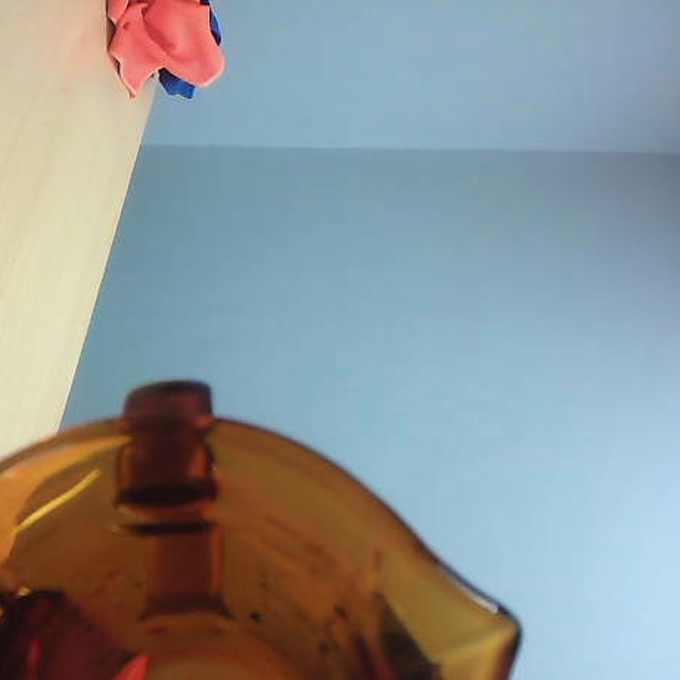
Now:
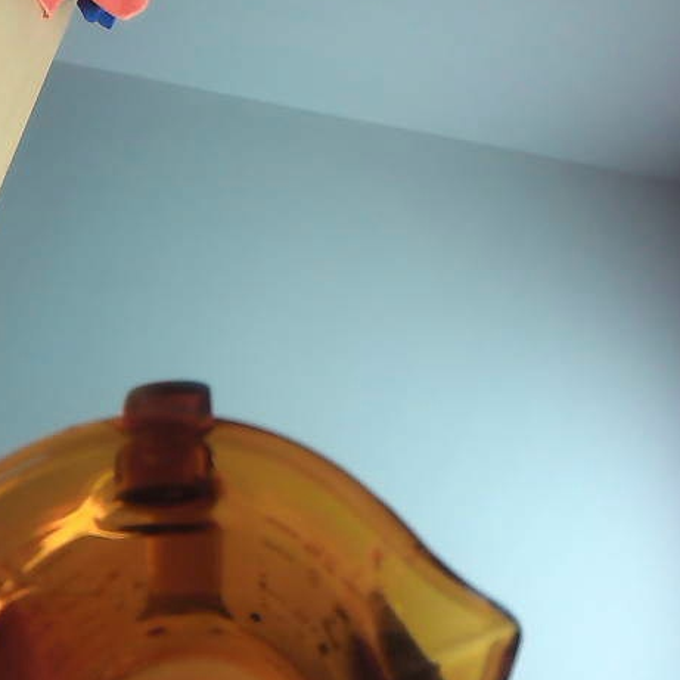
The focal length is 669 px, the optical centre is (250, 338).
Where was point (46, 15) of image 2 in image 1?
[132, 95]
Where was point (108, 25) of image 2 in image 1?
[189, 95]
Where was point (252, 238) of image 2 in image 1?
[350, 277]
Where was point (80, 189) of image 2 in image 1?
[179, 256]
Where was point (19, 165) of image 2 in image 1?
[122, 243]
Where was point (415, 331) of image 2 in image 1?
[536, 348]
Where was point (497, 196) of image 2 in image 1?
[604, 196]
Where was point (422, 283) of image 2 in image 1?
[536, 298]
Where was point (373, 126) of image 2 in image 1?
[458, 148]
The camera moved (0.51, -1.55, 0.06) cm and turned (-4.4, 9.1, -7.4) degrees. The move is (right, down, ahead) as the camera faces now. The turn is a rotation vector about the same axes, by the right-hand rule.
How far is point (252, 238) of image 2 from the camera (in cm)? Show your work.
Same point in image 1: (350, 277)
Lens distortion: small
Without the rotation = (350, 277) rotated by (4.4, -9.1, 7.4) degrees = (254, 232)
Disparity in y = 232 - 238 = -6 px, too small to triangulate
Depth by eye ≈ 210.2 cm
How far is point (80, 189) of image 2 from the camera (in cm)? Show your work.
Same point in image 1: (179, 256)
Lens distortion: small
Without the rotation = (179, 256) rotated by (4.4, -9.1, 7.4) degrees = (83, 184)
Disparity in y = 184 - 189 = -5 px, too small to triangulate
Depth by eye ≈ 209.5 cm
